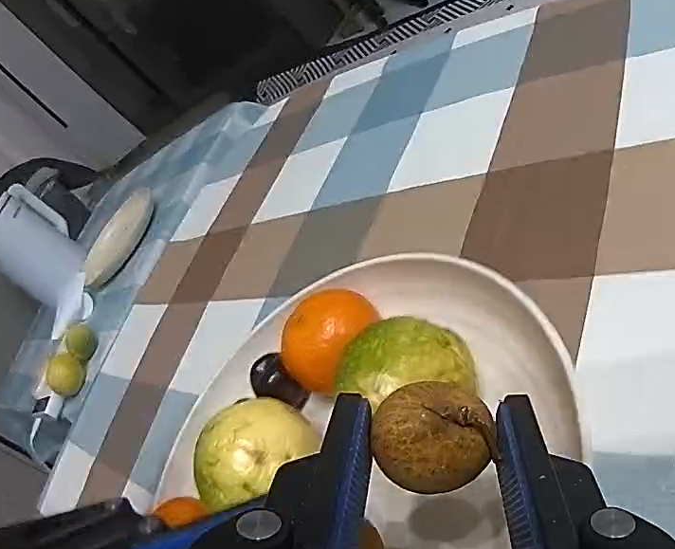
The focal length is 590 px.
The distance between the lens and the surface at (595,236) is 20.3 cm.
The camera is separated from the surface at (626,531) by 6.9 cm.
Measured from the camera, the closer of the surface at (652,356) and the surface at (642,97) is the surface at (652,356).
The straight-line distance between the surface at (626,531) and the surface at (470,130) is 25.8 cm.
